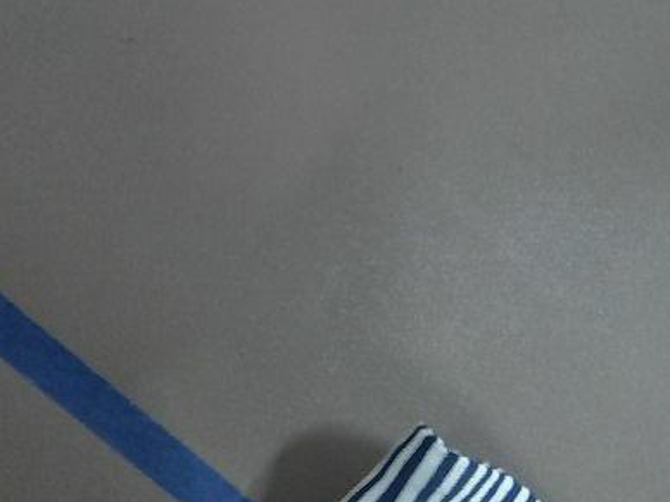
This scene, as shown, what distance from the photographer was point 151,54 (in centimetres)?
17.9

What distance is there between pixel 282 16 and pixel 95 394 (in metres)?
0.098

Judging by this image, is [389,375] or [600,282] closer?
[389,375]

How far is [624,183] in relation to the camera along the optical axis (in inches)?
8.92

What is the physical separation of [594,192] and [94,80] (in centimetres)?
13.3

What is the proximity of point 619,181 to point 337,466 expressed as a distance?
11.0 cm

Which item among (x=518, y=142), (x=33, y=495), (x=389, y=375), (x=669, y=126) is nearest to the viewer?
(x=33, y=495)

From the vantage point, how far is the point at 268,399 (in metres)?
0.181

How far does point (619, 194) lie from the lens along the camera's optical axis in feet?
0.739

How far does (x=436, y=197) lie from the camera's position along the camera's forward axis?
0.204m

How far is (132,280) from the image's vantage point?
6.78 inches

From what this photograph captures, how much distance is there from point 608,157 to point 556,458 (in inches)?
3.21

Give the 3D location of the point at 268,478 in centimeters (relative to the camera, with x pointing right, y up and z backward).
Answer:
(-1.5, -5.1, -17.9)

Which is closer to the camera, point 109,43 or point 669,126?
point 109,43

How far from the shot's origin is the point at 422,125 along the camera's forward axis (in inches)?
8.05

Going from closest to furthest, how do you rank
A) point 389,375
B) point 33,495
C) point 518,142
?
point 33,495
point 389,375
point 518,142

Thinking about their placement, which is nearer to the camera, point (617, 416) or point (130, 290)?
point (130, 290)

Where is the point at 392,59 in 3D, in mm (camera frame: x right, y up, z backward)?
(14, 48, -203)

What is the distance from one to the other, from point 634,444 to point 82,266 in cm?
14.9

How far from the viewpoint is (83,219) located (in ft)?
0.557

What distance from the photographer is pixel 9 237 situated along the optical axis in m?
0.164

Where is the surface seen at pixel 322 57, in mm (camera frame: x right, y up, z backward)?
(-3, 47, -196)

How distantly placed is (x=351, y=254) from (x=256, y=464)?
0.176ft
